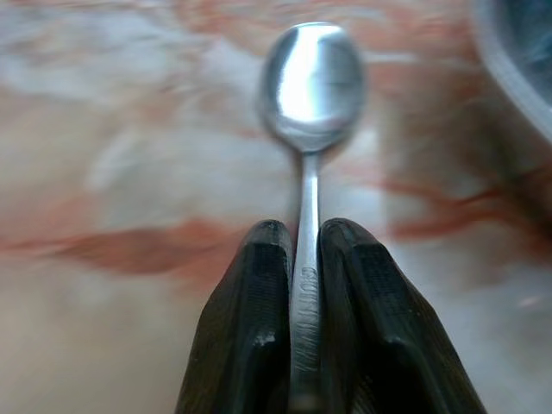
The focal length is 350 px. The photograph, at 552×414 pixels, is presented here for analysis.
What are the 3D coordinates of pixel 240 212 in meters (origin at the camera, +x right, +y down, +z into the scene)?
(-0.013, 0.002, 0.115)

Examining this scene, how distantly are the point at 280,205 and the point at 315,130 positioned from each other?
37 mm

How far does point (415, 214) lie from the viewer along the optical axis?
117 mm

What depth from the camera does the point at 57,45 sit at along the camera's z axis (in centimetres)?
16.3

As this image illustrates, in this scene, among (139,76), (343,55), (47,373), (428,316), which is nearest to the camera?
(428,316)

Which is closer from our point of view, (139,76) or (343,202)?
(343,202)

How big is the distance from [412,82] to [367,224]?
8.0 centimetres

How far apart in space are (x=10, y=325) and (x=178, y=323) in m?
0.046

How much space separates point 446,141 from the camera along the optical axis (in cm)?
13.6

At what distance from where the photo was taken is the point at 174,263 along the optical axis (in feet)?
0.346

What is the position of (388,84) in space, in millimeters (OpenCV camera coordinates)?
(48, -54, 153)

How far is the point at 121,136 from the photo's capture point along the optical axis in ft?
0.435

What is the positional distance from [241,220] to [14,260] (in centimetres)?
6.9

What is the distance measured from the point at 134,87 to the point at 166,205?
65mm

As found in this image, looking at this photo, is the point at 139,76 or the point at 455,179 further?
the point at 139,76

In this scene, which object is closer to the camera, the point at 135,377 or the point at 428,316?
the point at 428,316

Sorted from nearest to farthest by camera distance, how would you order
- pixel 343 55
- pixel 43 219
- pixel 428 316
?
1. pixel 428 316
2. pixel 43 219
3. pixel 343 55

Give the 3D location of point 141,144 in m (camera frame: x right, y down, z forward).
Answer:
(-0.052, -0.023, 0.131)

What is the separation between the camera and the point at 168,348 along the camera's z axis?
9.2 centimetres

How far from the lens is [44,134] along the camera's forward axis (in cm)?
13.2

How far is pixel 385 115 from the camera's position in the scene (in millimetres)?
142

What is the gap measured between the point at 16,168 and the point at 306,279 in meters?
0.110

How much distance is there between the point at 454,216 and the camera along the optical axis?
0.385ft
